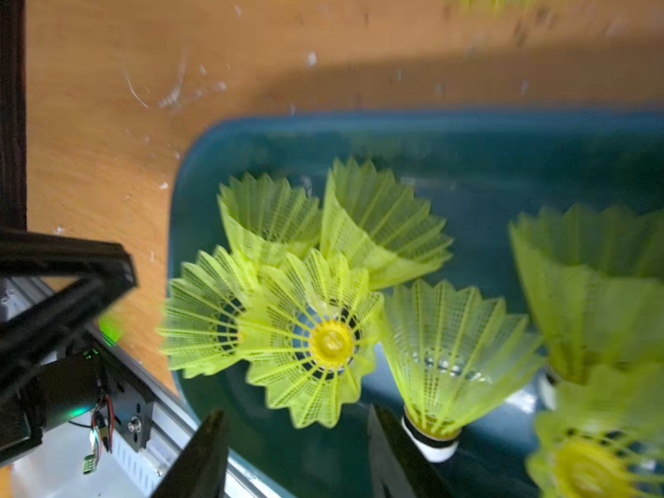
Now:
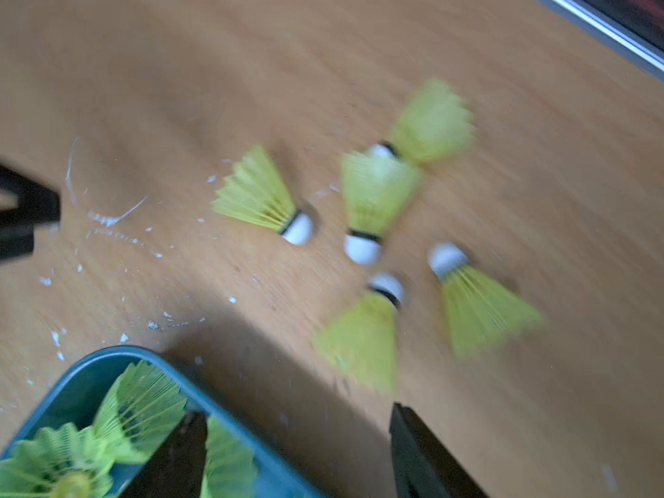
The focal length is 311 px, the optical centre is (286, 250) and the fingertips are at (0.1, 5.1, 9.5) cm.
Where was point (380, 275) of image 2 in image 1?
out of view
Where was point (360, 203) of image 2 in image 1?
out of view
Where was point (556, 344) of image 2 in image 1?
out of view
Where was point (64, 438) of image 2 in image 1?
[211, 273]
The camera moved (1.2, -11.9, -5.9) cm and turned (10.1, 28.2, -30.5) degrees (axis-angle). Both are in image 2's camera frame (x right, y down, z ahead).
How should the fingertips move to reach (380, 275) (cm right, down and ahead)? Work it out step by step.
Match in image 1: out of view, so can't triangulate
Depth ~ 25.9 cm
Right of the camera ~ 7.8 cm
Down from the camera ~ 1.9 cm
From the fingertips = (right, down, depth) - fingertips = (7.8, 1.9, 25.9) - (0.1, 5.1, 9.5) = (7.7, -3.2, 16.4) cm
Between the fingers? no
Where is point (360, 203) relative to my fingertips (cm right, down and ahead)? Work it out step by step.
Match in image 1: out of view, so can't triangulate
Depth ~ 25.2 cm
Right of the camera ~ 6.0 cm
Down from the camera ~ -3.6 cm
From the fingertips = (right, down, depth) - fingertips = (6.0, -3.6, 25.2) - (0.1, 5.1, 9.5) = (5.9, -8.7, 15.7) cm
Between the fingers? no
